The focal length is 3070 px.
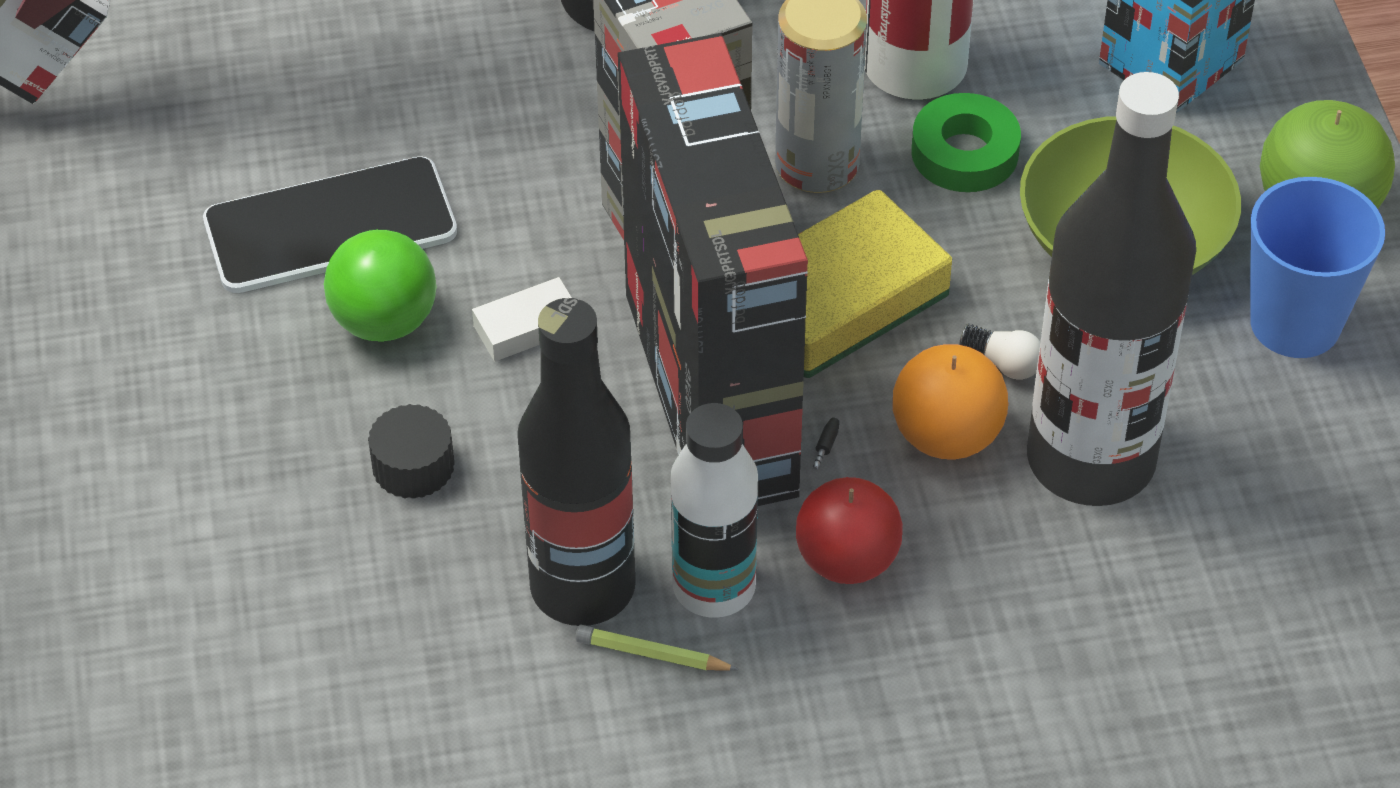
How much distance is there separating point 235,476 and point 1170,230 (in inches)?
22.09

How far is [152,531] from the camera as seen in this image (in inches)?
69.40

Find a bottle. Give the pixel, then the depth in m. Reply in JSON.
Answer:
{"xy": [1114, 313], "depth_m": 1.638}

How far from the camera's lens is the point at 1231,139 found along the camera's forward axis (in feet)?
6.40

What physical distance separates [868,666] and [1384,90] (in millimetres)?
1666

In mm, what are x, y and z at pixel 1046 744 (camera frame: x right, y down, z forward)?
(188, 191, 1672)

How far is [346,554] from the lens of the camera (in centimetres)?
175.2

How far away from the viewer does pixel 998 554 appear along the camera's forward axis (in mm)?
1751

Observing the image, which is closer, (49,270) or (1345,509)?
(1345,509)

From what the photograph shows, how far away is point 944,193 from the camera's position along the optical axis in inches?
75.72

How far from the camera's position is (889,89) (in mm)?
1966

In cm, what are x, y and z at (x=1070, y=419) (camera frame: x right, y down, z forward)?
(20.7, 1.4, 171.9)

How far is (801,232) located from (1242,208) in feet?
0.93

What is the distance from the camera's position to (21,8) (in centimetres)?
187.5

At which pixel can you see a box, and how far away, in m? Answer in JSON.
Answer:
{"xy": [712, 253], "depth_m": 1.614}

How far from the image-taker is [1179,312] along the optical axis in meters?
1.66

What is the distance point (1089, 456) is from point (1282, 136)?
268 millimetres

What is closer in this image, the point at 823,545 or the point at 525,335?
the point at 823,545
